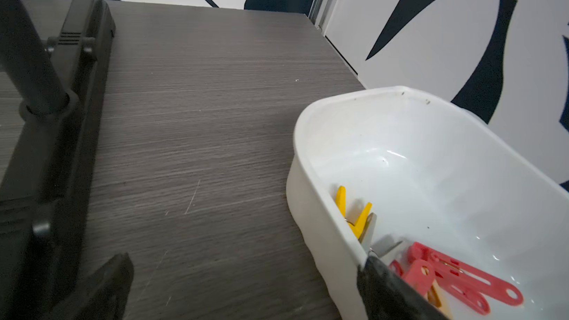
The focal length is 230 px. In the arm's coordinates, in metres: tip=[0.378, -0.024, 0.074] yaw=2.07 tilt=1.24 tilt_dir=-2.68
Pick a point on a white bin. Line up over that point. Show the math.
White bin: at (456, 194)
Where the gripper would land: (240, 301)
Gap right in the picture ~ 0.173 m
Gap up in the picture ~ 0.072 m
Picture right, in the arm's axes = (cos(yaw), sin(yaw)) = (cos(2.07), sin(2.07)) = (-0.479, 0.878)
Picture up, in the arm's axes = (-sin(yaw), cos(yaw)) = (-0.878, -0.479)
Move = gap right * picture right + gap up * picture up = 0.173 * (-0.479, 0.878) + 0.072 * (-0.878, -0.479) = (-0.146, 0.117) m
New position = tip + move = (0.378, -0.024) + (-0.146, 0.117) = (0.232, 0.093) m
Distance to move = sqrt((-0.146)**2 + 0.117**2) = 0.187 m
Lined up to begin with (within 0.02 m)? 0.187 >= 0.02, so no
